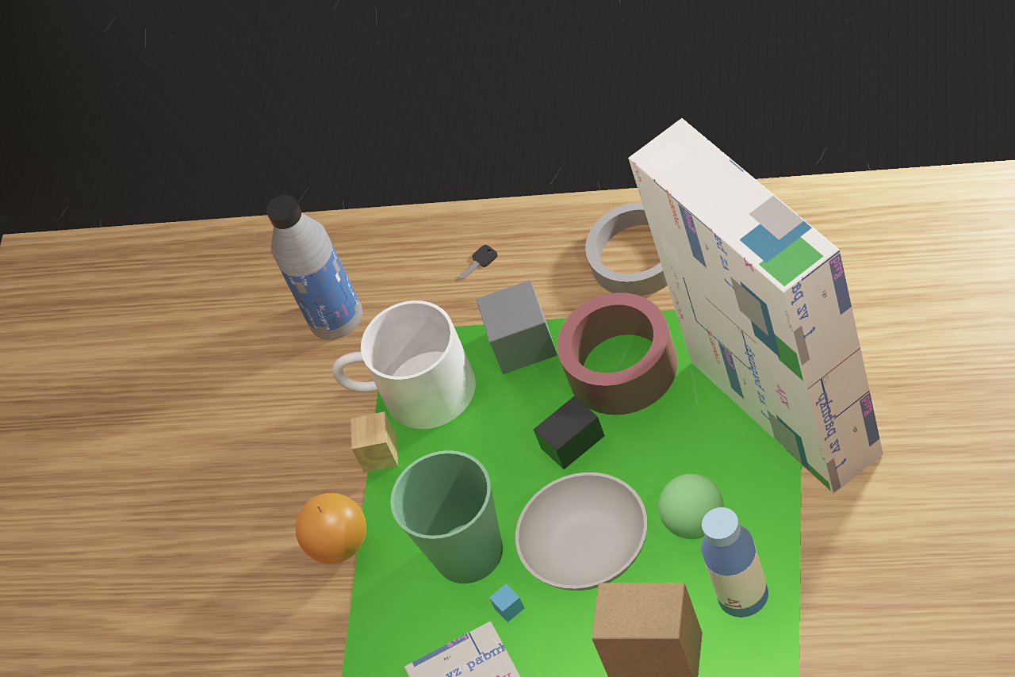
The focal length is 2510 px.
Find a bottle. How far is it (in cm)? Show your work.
Pixel: (312, 270)
Edges: (284, 279), (336, 253)
Size in pixels = √((336 - 284)² + (279 - 253)²) = 58 px
Real size ≈ 5.4 cm
Distance from the camera = focal length × real size / size in pixels = 2510 × 5.4 / 58 = 233.7 cm
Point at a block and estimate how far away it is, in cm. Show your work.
Pixel: (373, 441)
Edges: (368, 414), (379, 468)
Size in pixels = √((379 - 368)² + (468 - 414)²) = 55 px
Real size ≈ 5.1 cm
Distance from the camera = focal length × real size / size in pixels = 2510 × 5.1 / 55 = 232.7 cm
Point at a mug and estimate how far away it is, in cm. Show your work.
Pixel: (413, 365)
Edges: (368, 326), (462, 411)
Size in pixels = √((462 - 368)² + (411 - 326)²) = 127 px
Real size ≈ 11.7 cm
Distance from the camera = focal length × real size / size in pixels = 2510 × 11.7 / 127 = 231.2 cm
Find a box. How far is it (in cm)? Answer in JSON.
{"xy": [646, 630], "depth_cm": 205.0}
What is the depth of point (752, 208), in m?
2.005
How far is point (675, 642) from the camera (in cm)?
204.5
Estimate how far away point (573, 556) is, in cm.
220.6
